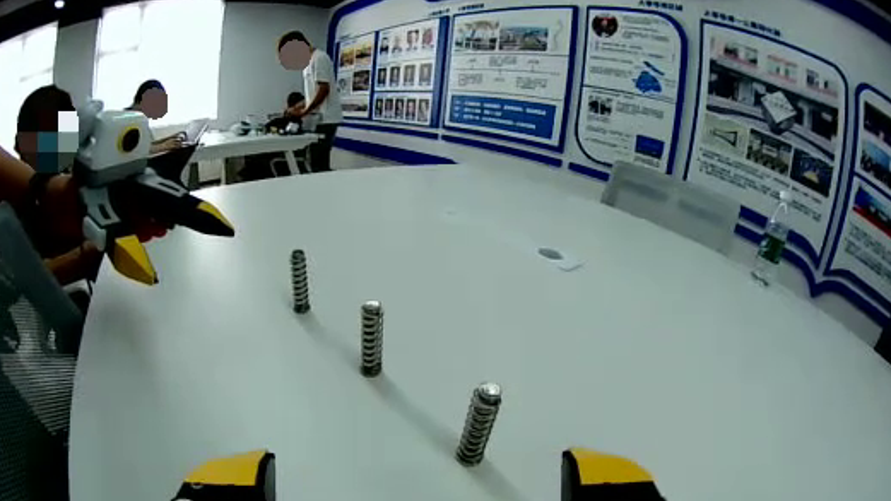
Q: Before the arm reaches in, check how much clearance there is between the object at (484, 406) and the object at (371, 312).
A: 87mm
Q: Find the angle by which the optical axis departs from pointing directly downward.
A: 69°
